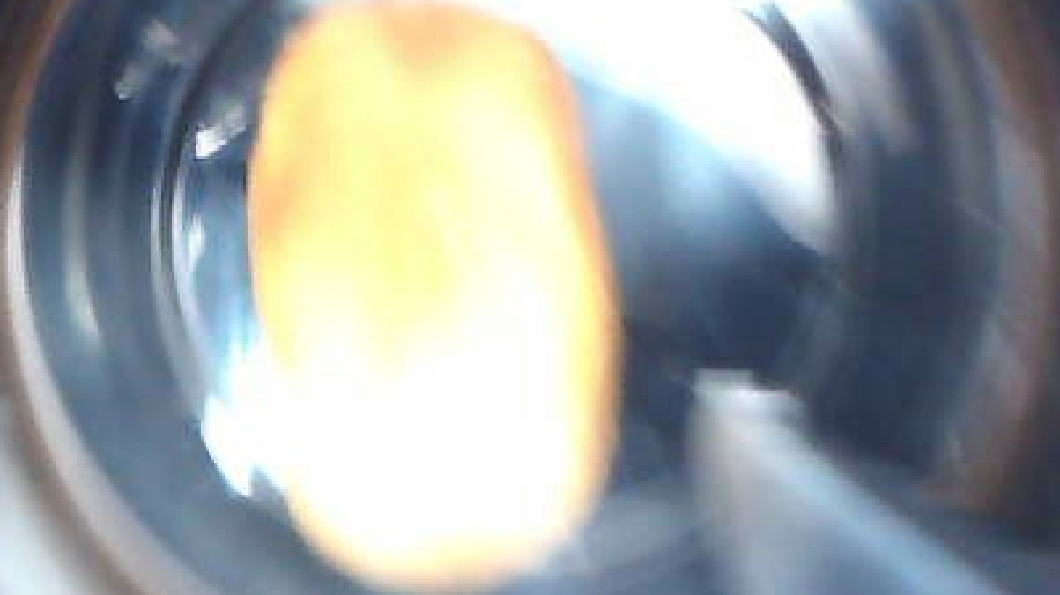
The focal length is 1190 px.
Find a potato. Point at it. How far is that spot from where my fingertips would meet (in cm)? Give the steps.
Where the fingertips would meet: pixel (371, 413), depth ≈ 13.4 cm
Potato: pixel (432, 260), depth ≈ 16.3 cm
Forward = object depth - fingertip depth = 16.3 - 13.4 = 2.9 cm
Right of the fingertips ≈ 0.8 cm
Down from the fingertips ≈ -1.5 cm
Straight-line distance = √(forward² + right² + down²) = √(2.9² + 0.8² + (-1.5)²) = 3.4 cm
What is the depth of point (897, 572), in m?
0.075
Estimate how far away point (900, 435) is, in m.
0.207
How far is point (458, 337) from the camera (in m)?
0.162
